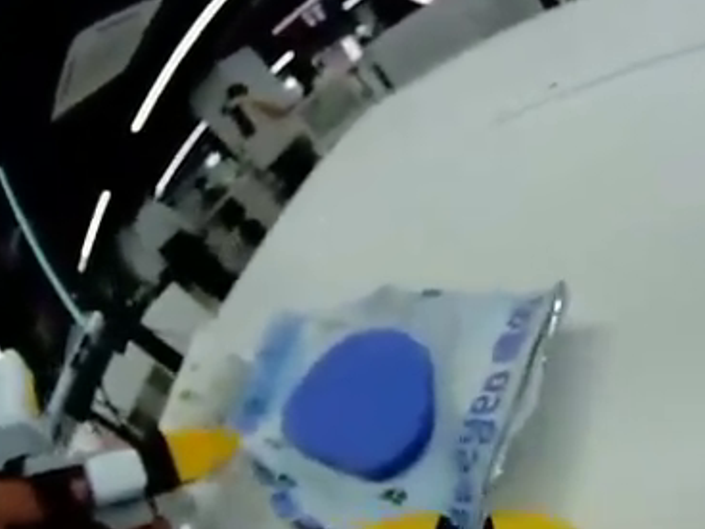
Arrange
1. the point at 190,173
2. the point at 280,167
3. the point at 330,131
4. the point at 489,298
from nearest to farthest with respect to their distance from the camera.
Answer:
the point at 489,298 → the point at 330,131 → the point at 280,167 → the point at 190,173

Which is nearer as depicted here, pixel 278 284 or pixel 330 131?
pixel 278 284

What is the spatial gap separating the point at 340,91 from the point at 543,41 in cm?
238.8

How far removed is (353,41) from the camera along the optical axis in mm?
3244

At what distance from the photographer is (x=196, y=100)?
13.527 ft

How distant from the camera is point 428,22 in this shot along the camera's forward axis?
0.893 meters

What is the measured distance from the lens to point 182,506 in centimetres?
25.2

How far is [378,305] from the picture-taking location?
224mm

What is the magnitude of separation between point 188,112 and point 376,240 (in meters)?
4.679

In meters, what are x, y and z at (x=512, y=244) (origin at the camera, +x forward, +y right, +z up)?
(0.199, 0.082, 0.012)

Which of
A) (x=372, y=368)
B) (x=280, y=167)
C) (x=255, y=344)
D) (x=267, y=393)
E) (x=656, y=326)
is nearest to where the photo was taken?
(x=656, y=326)

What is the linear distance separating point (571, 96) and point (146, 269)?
17.245 feet

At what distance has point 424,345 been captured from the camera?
173 mm

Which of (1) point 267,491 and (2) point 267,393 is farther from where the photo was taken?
(2) point 267,393

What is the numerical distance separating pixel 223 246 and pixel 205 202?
22.29 inches

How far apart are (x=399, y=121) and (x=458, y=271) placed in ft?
1.582

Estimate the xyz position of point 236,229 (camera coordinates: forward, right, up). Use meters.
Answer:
(4.640, -1.369, 0.441)

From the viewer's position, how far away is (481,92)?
453 millimetres

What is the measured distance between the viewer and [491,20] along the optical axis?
0.823m

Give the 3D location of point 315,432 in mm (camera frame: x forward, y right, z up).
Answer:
(186, -21, -80)

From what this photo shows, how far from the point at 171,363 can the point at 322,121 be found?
8.063 feet

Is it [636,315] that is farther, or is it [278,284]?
[278,284]

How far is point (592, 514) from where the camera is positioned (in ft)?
0.272
